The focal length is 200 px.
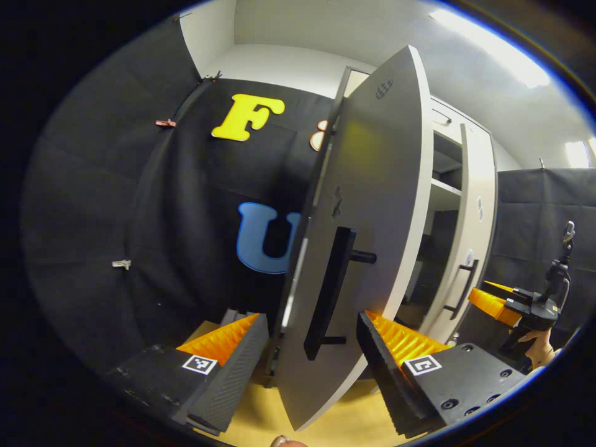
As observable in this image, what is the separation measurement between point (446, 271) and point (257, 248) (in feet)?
2.623

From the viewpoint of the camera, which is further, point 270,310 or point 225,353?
point 270,310

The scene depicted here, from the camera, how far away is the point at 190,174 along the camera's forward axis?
0.790m

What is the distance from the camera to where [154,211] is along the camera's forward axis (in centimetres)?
73.4

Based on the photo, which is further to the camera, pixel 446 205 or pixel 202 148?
pixel 202 148

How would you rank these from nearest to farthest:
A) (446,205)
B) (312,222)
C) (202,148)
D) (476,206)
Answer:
(476,206) → (312,222) → (446,205) → (202,148)

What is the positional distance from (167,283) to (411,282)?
3.597 feet

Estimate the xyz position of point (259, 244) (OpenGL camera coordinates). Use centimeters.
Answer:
(-17.9, -11.3, -91.0)

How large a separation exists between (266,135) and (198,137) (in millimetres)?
337

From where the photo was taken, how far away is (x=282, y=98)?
90.9 cm

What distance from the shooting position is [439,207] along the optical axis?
59.9 centimetres

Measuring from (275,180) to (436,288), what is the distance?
84.9 cm

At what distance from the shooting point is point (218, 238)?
2.828 feet

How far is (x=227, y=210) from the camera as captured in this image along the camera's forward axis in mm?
863

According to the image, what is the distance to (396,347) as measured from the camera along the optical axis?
0.079 m

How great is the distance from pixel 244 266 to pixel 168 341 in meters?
0.737

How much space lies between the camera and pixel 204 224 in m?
0.834

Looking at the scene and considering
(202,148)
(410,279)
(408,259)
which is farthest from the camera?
(202,148)

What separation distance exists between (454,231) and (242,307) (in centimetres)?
101.7

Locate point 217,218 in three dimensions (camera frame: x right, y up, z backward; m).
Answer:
(-0.367, 0.025, -0.853)

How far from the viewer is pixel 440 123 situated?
39.6 cm

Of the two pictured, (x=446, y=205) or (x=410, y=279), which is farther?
(x=410, y=279)

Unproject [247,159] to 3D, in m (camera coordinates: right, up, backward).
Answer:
(-0.242, 0.342, -0.871)
